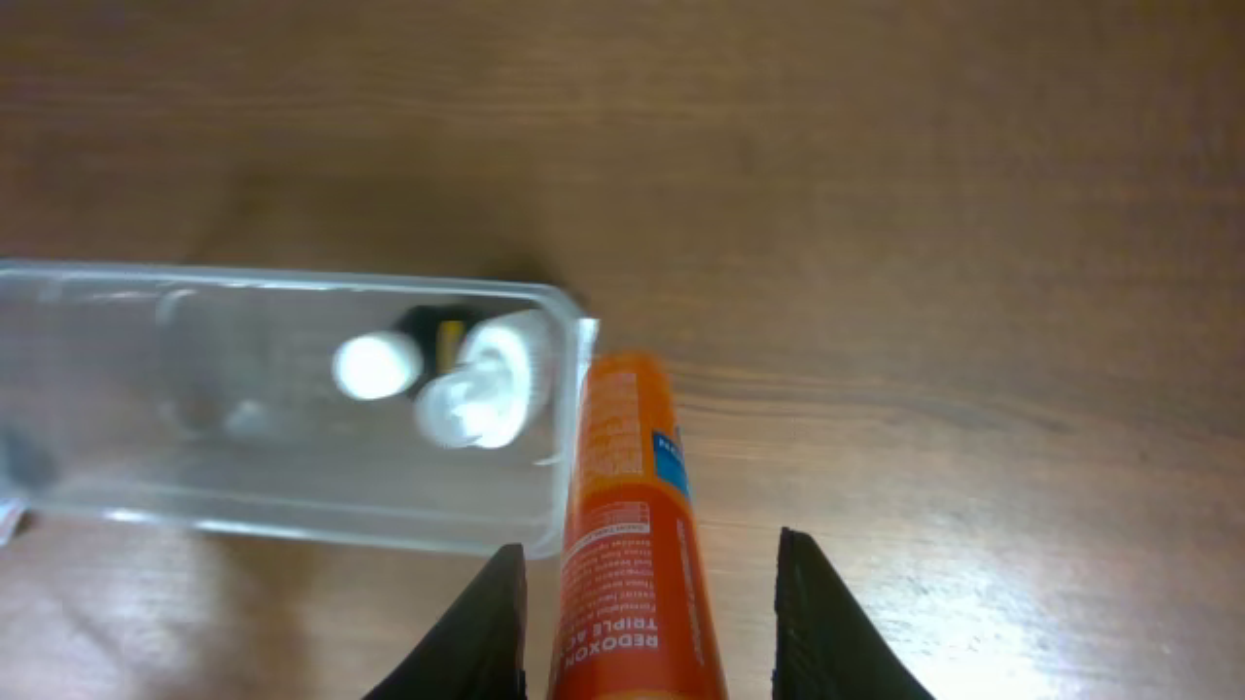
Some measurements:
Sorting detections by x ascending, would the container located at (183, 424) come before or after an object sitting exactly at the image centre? Before.
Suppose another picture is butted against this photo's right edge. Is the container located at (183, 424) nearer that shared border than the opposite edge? No.
